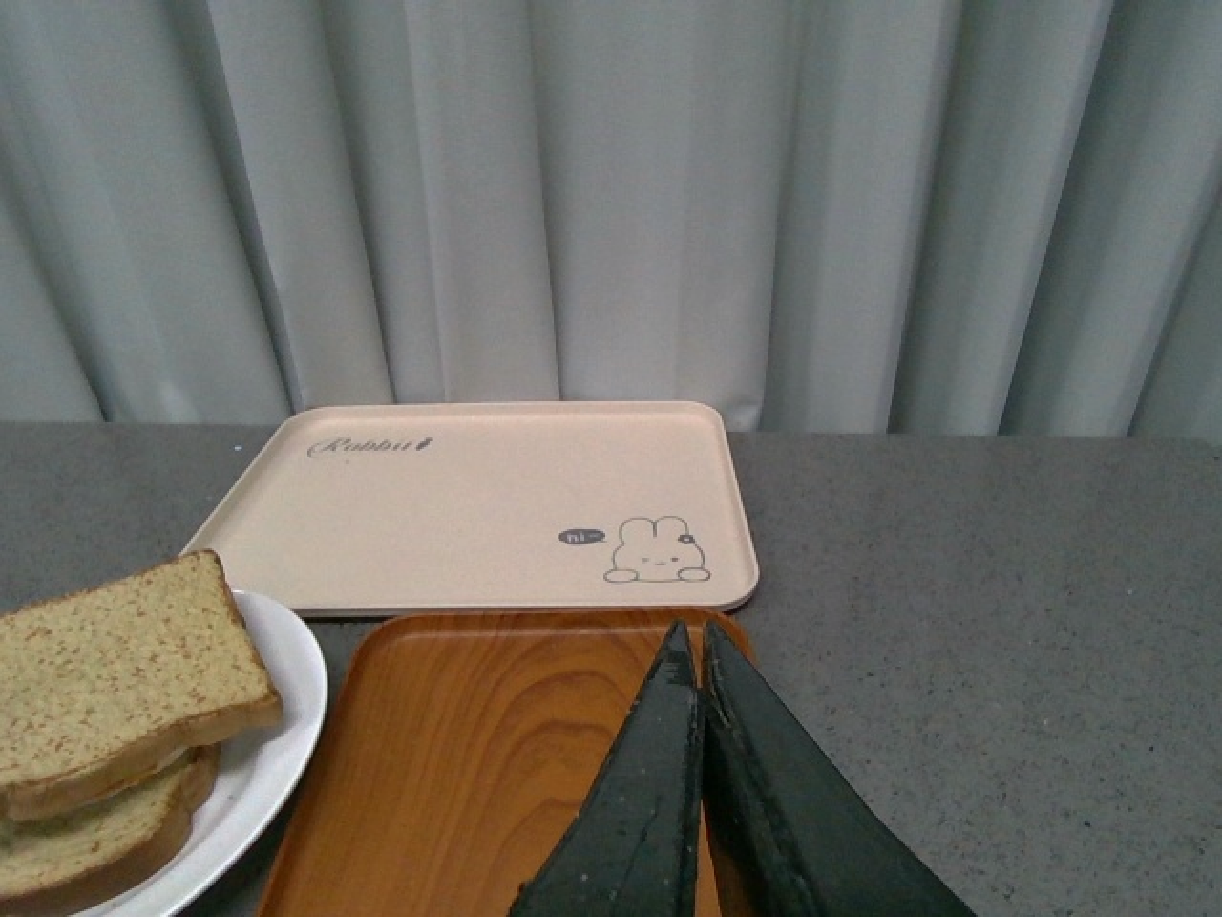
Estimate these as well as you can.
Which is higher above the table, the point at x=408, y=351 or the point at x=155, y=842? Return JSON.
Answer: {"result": "point at x=408, y=351"}
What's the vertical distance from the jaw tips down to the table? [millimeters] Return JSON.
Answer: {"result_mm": 243}
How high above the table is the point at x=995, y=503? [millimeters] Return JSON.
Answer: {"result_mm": 0}
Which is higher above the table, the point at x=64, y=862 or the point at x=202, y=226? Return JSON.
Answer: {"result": "point at x=202, y=226"}
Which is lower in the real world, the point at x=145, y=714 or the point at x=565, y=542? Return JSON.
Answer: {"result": "point at x=565, y=542"}
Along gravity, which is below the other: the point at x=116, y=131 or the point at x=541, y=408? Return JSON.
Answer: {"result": "point at x=541, y=408"}
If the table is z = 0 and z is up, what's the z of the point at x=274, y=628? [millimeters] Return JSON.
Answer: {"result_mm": 32}
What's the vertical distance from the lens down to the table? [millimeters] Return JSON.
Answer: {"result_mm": 314}
